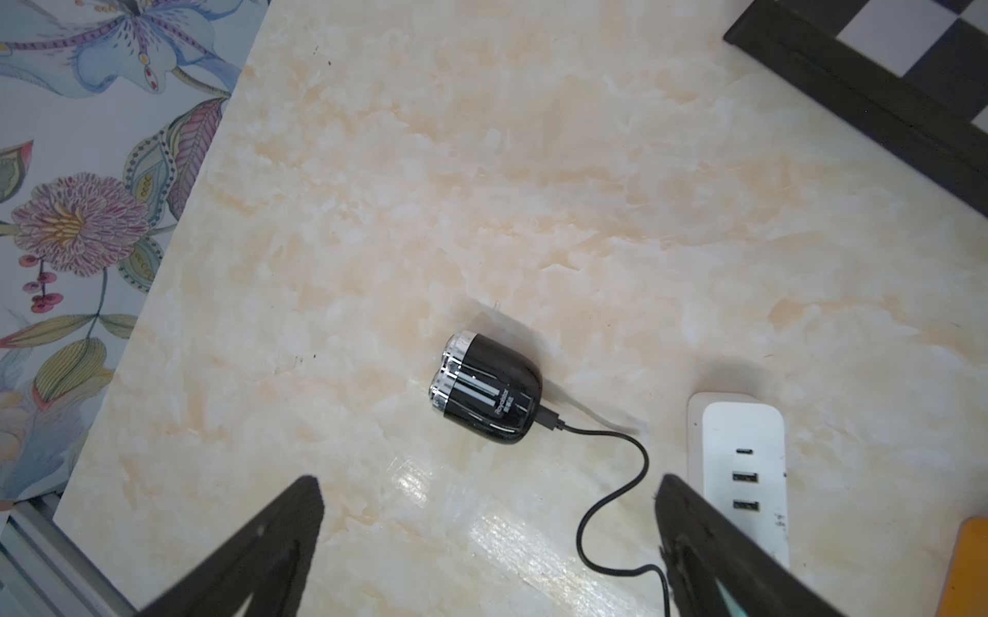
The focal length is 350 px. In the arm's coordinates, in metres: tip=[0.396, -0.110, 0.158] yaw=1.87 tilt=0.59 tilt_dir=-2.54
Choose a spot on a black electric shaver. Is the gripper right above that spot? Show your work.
Black electric shaver: pixel (486, 395)
Spot straight below the gripper: (529, 406)
Gap right in the image ≈ -0.026 m
Gap up in the image ≈ 0.007 m
Image right, in the arm's axes = (cos(yaw), sin(yaw)) = (cos(1.87), sin(1.87)) = (-0.295, 0.956)
Image up, in the arm's axes = (-sin(yaw), cos(yaw)) = (-0.956, -0.295)
Move = gap right * image right + gap up * image up = -0.026 * (-0.295, 0.956) + 0.007 * (-0.956, -0.295) = (0.001, -0.027) m
Goal = tip + move = (0.396, -0.110) + (0.001, -0.027) = (0.397, -0.137) m
Length of the move = sqrt(0.001^2 + (-0.027)^2) = 0.027 m
Lined up (within 0.02 m)? 0.027 >= 0.02, so no
